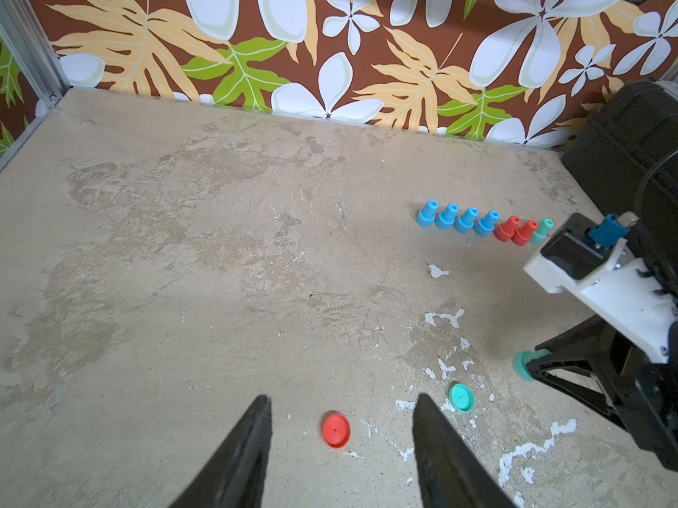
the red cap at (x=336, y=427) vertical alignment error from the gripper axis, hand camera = 0.177m down
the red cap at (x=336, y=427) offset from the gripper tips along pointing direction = 0.109m
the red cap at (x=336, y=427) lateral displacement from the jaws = 0.009m left
